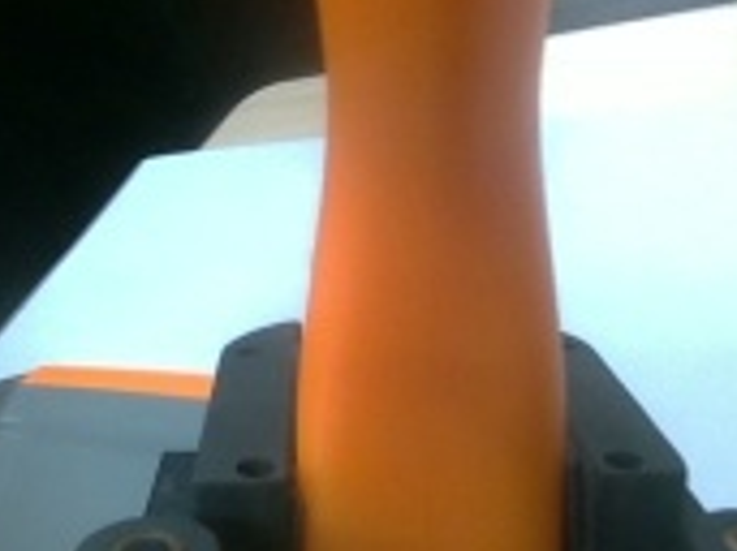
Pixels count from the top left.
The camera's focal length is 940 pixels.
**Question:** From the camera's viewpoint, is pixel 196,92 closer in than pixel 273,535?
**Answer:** No.

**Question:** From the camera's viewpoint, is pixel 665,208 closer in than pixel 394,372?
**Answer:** No.

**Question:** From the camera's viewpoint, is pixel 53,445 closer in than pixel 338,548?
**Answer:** No.

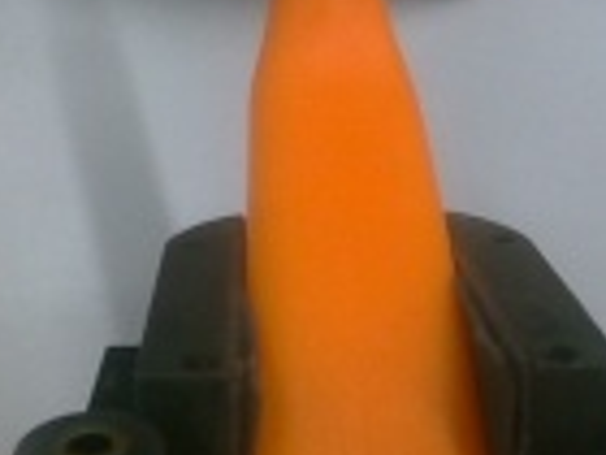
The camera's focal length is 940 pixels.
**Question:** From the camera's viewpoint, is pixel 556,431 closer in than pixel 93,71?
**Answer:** Yes.

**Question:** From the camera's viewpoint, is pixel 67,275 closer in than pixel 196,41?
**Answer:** Yes.

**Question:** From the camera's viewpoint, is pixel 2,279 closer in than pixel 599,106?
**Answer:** Yes.

